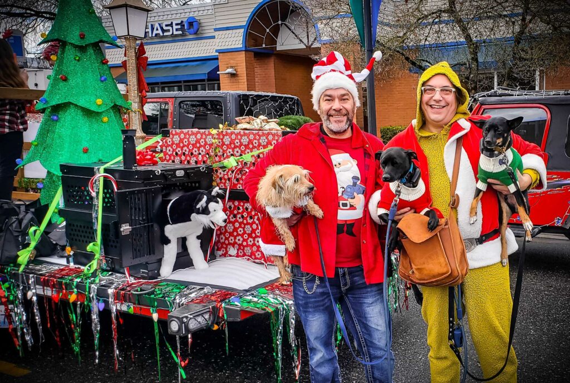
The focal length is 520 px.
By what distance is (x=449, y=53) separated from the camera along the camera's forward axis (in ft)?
40.9

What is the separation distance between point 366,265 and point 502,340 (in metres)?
0.83

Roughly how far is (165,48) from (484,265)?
66.1 feet

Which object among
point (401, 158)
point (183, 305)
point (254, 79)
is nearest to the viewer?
point (401, 158)

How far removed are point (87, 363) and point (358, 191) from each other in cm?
302

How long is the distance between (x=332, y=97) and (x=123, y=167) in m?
2.23

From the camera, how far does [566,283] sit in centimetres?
635

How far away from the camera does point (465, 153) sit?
2811 millimetres

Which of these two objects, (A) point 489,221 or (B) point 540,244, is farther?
(B) point 540,244

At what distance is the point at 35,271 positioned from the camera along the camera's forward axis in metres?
4.57

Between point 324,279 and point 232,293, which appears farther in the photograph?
point 232,293

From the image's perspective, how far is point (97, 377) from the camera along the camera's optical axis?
418 centimetres

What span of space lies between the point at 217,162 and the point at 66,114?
1.85 metres

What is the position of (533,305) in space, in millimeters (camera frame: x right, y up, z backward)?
(2661, -1225, -5594)

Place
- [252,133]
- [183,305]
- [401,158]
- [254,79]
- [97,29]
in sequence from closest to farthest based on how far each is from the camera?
[401,158], [183,305], [252,133], [97,29], [254,79]

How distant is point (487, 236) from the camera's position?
111 inches

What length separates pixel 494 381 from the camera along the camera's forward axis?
2873mm

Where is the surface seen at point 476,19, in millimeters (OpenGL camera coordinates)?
(3880, 3485, -10602)

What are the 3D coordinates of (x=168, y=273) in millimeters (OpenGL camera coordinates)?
(-1006, -708, -4508)

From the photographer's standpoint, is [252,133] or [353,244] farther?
[252,133]

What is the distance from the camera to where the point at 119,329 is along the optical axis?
5246 mm

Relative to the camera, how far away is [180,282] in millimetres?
4297

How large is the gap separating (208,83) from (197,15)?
2.59 metres
